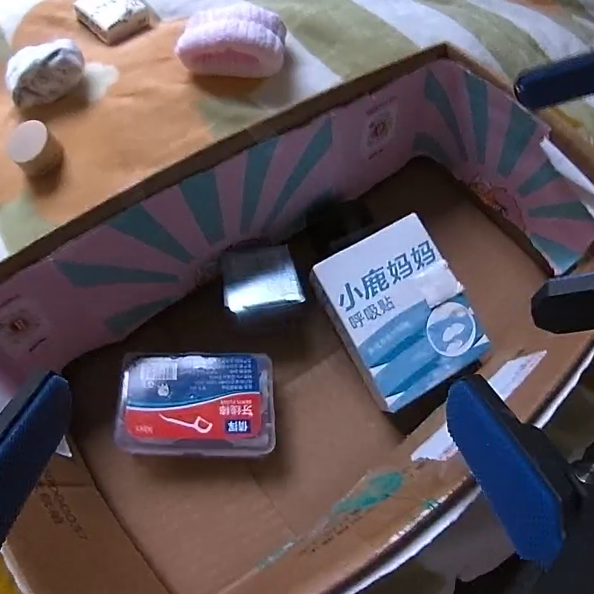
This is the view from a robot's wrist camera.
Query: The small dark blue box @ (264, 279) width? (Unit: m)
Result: Around 0.041 meters
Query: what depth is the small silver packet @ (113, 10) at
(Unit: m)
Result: Around 0.348 meters
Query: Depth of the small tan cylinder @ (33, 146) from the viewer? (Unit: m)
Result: Around 0.277 meters
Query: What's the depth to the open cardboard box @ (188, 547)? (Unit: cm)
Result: Around 19.9 centimeters
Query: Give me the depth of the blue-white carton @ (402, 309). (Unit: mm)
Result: Around 227 millimeters
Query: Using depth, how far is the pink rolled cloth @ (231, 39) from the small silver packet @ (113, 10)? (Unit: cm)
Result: Around 14.4 centimeters
